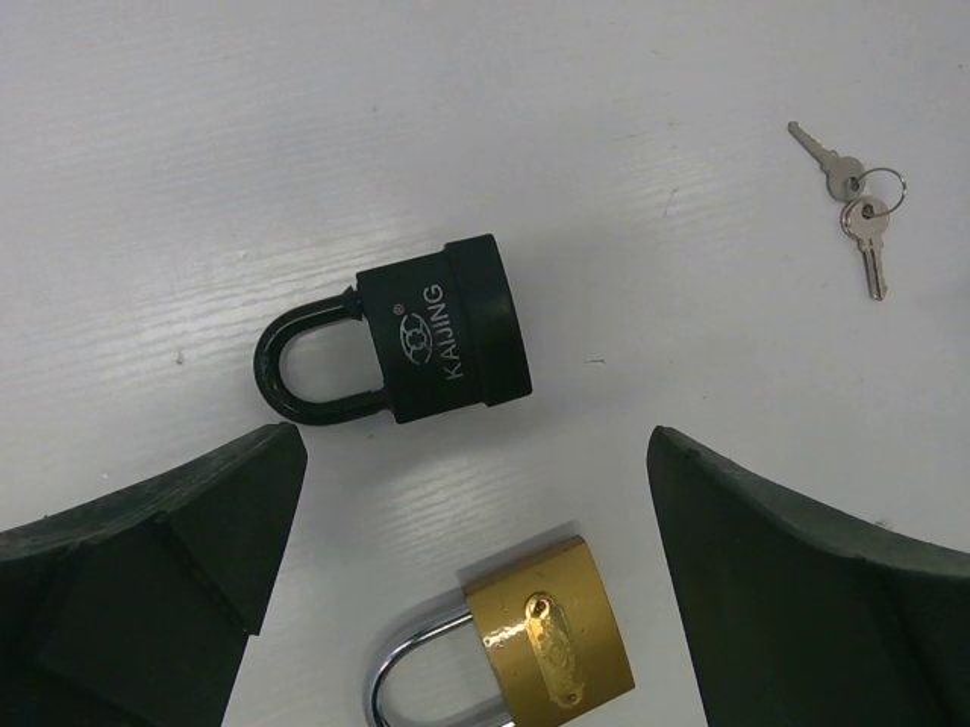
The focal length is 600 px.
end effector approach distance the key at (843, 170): 0.142m
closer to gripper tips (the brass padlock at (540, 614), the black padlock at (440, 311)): the black padlock
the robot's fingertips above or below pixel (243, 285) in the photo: below
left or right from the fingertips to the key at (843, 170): right
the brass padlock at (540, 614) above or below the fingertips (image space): below
